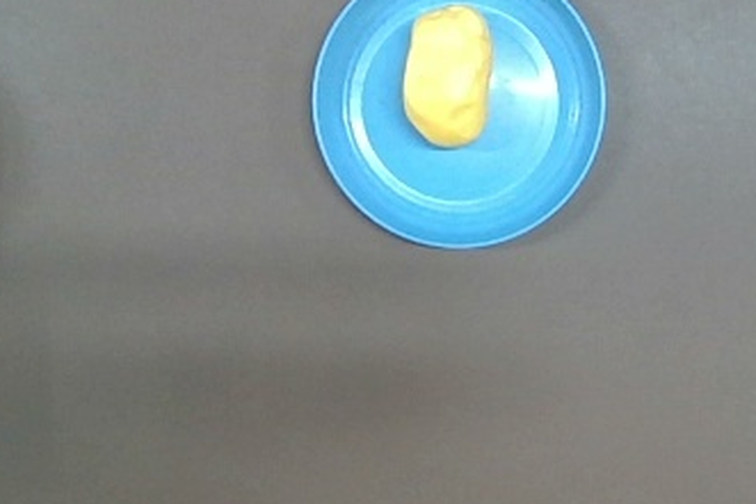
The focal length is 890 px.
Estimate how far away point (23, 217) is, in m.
0.633
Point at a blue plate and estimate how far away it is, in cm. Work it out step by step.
Position in the image: (483, 194)
Edges: (314, 101), (604, 101)
Size in pixels = 604 - 314 = 290 px
Physical size ≈ 19.8 cm
Depth = focal length × physical size / size in pixels = 890 × 19.8 / 290 = 60.8 cm
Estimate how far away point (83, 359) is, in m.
0.641
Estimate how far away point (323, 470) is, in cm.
64.2
